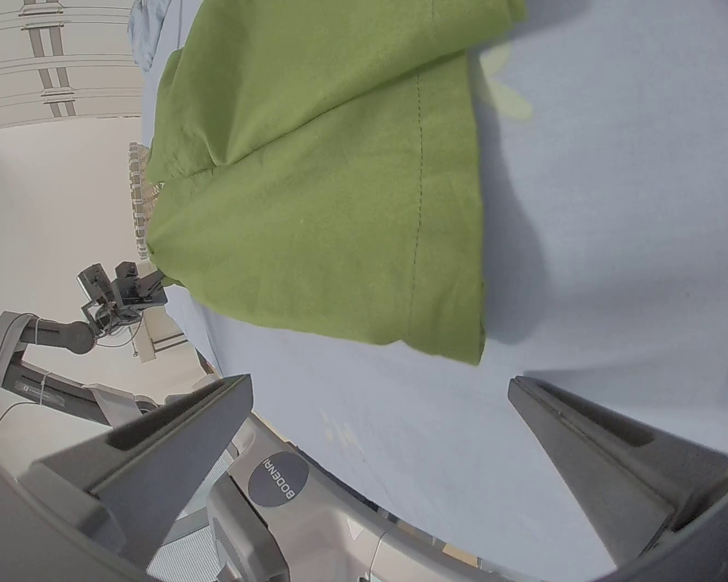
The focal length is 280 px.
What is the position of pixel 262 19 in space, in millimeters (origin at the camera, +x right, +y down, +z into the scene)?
(-62, -153, 112)

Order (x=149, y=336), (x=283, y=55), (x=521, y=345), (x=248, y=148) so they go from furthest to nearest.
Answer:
(x=149, y=336), (x=248, y=148), (x=283, y=55), (x=521, y=345)

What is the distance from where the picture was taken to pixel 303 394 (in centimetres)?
21.7

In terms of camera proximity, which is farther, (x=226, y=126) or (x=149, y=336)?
(x=149, y=336)

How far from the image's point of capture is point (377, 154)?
0.099 metres

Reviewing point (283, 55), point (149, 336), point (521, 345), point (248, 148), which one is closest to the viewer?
point (521, 345)

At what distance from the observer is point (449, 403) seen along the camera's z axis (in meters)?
0.114

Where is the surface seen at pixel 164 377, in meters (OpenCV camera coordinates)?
(-2.305, 1.077, 2.894)

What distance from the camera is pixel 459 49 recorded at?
2.61 inches

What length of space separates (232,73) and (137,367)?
3.700 meters

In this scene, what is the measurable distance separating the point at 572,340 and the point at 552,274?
21 mm

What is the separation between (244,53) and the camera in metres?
0.127

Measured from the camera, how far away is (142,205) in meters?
0.448

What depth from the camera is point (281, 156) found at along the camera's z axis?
0.135 meters

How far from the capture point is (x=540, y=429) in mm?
72

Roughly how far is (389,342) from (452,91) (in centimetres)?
9.6

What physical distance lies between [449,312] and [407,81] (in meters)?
0.084

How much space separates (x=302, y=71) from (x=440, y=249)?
0.345 feet

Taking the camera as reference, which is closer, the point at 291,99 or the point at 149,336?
the point at 291,99

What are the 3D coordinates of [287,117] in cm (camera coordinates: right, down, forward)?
(-3.9, -8.4, 12.0)

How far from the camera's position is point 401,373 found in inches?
5.11

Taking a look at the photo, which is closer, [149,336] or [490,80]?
[490,80]

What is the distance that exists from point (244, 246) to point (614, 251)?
0.658ft
